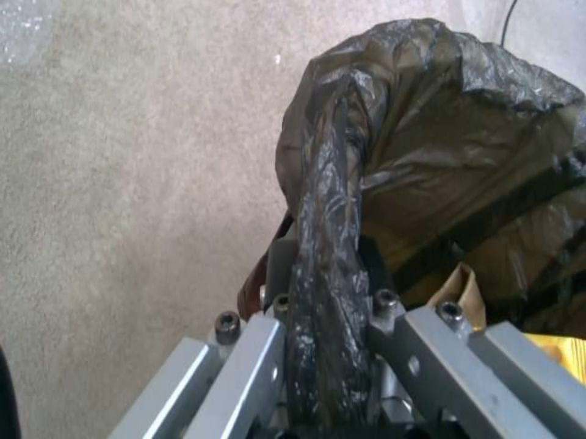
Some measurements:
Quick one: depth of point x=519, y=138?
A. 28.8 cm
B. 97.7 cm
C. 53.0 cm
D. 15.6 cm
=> D. 15.6 cm
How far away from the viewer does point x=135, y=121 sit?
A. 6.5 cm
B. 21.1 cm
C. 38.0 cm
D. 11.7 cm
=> C. 38.0 cm
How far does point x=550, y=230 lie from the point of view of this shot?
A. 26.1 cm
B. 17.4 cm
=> B. 17.4 cm
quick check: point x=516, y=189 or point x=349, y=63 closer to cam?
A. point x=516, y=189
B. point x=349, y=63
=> B. point x=349, y=63
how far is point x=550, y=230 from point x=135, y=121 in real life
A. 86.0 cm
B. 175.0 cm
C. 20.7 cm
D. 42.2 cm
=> D. 42.2 cm
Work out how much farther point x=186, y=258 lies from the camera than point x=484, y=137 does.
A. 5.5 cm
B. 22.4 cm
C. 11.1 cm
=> B. 22.4 cm
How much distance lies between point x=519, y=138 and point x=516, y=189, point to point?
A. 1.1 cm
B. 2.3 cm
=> B. 2.3 cm
